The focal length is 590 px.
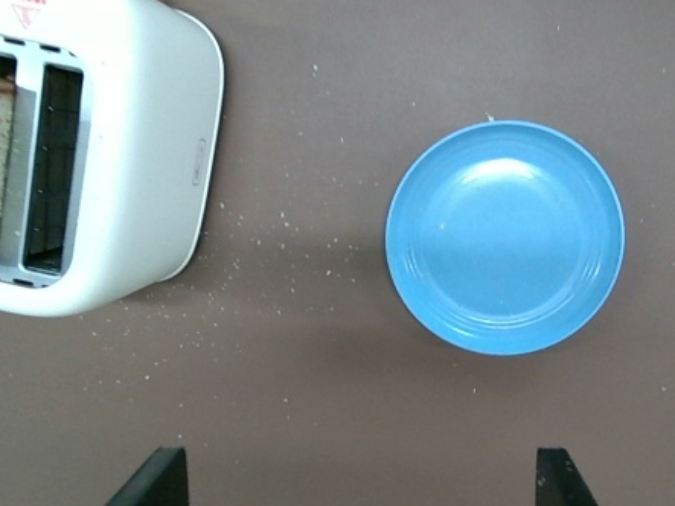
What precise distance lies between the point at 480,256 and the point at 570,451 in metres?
0.205

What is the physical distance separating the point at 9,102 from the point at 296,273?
25.3 centimetres

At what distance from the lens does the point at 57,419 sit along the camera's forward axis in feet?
1.951

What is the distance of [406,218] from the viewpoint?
1.639 feet

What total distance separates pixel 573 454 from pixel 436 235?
0.801 ft

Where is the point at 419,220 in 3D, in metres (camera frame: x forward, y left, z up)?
(0.503, -0.071, 0.028)

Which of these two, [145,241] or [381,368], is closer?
[145,241]

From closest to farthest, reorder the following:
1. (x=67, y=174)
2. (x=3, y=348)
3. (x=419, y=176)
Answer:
(x=67, y=174) → (x=419, y=176) → (x=3, y=348)

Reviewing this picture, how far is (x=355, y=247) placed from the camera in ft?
1.725

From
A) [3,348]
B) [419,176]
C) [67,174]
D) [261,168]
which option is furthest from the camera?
[3,348]

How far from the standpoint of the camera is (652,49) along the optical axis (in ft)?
1.514

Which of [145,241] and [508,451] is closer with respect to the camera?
[145,241]

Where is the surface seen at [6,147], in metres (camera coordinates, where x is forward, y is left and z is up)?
(0.382, 0.201, 0.065)

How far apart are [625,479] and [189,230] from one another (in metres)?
0.454

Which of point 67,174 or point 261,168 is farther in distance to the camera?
point 261,168

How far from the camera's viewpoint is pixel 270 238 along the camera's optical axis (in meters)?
0.535

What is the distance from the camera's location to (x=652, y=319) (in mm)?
500

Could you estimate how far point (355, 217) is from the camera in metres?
0.521

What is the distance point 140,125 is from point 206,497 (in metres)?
0.377

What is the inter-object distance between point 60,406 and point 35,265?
0.803 feet

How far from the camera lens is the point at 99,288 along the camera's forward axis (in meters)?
0.398

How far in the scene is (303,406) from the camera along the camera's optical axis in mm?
558

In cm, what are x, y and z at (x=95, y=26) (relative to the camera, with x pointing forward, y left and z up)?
(35.9, 14.1, 13.3)
